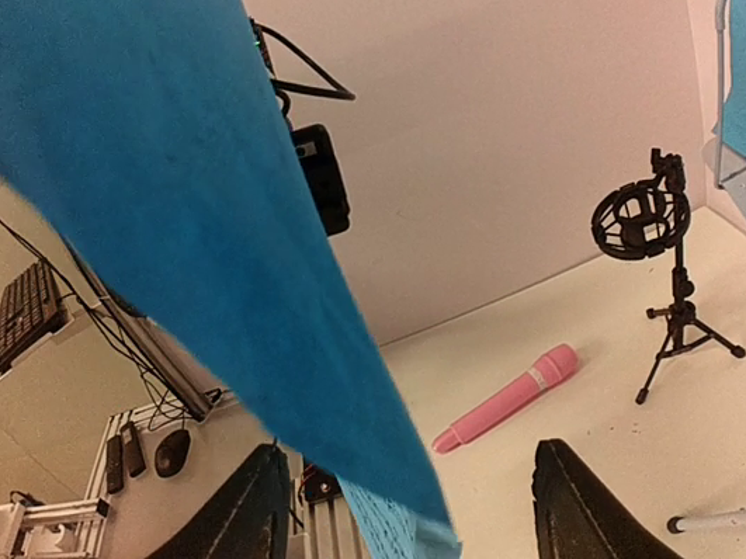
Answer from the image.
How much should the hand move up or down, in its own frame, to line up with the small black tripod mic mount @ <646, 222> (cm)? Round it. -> 9 centimetres down.
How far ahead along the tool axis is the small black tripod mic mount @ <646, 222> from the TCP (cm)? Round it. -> 30 centimetres.
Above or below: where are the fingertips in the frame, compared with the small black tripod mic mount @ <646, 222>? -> Below.
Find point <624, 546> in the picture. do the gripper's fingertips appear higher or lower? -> Higher.
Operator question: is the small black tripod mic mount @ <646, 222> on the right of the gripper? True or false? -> True.
